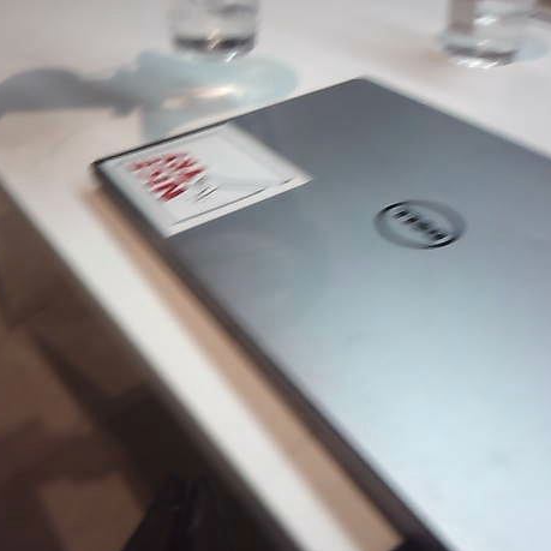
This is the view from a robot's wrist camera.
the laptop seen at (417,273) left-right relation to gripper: Right.
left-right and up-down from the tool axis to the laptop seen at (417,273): 8.4 cm right; 4.2 cm down.
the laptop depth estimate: 24.8 cm.
